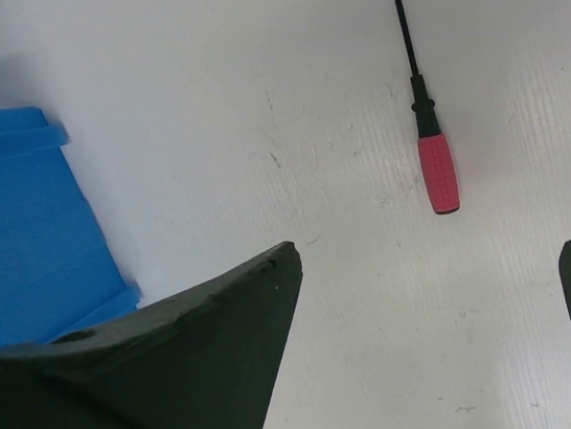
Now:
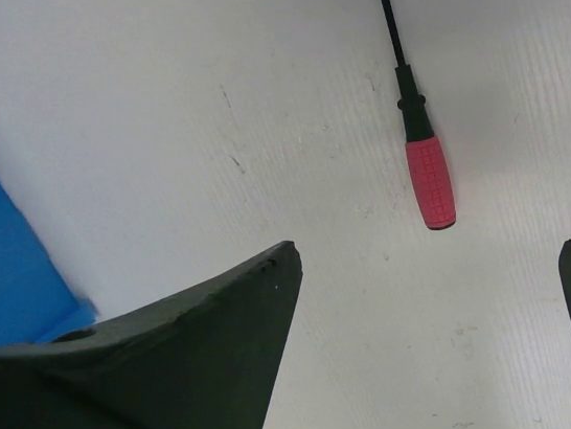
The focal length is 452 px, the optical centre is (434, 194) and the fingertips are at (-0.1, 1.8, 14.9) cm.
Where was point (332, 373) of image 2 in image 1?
[346, 355]
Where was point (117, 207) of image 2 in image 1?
[168, 197]
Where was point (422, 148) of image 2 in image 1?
[431, 143]
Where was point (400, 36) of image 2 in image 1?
[414, 51]
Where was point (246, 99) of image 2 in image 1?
[285, 104]
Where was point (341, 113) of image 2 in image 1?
[364, 116]
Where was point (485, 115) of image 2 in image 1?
[485, 118]
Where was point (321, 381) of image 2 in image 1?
[337, 364]
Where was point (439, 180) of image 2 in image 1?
[445, 170]
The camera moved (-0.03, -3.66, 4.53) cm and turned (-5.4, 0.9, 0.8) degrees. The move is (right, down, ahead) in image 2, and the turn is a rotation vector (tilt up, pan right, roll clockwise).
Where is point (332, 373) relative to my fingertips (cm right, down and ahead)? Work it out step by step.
In image 1: (346, 355)
Lens distortion: small
With the camera's turn undone = (346, 355) rotated by (5.4, -0.9, -0.8) degrees = (343, 310)
Parallax in y = 310 - 373 = -63 px
Pixels from centre = 310 - 194 = 116 px
Depth = (focal length × move down - pixels from centre × move ahead) / parallax = (452 × (-3.66) - 116 × 4.53) / (-63) = (-1654.32 - 525.48) / (-63) = -2179.8 / (-63) = 34.6 cm
Right of the camera = (x - centre x) × depth / focal length = (332 - 434) × 34.6 / 452 = -7.8 cm
Down from the camera = (y - centre y) × depth / focal length = (373 - 194) × 34.6 / 452 = 13.7 cm
From the fingertips = (right, down, depth) - fingertips = (-7.8, 13.7, 34.6) - (-0.1, 1.8, 14.9) = (-7.7, 11.9, 19.7) cm
Between the fingers? no
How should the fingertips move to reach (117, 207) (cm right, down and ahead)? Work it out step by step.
In image 1: (168, 197)
Lens distortion: small
With the camera's turn undone = (168, 197) rotated by (5.4, -0.9, -0.8) degrees = (157, 158)
Parallax in y = 158 - 207 = -49 px
Pixels from centre = 158 - 194 = -36 px
Depth = (focal length × move down - pixels from centre × move ahead) / parallax = (452 × (-3.66) - (-36) × 4.53) / (-49) = (-1654.32 - (-163.08)) / (-49) = -1491.24 / (-49) = 30.4 cm
Right of the camera ≈ -21.6 cm
Down from the camera ≈ 0.9 cm
From the fingertips = (right, down, depth) - fingertips = (-21.6, 0.9, 30.4) - (-0.1, 1.8, 14.9) = (-21.5, -0.9, 15.5) cm
Between the fingers? no
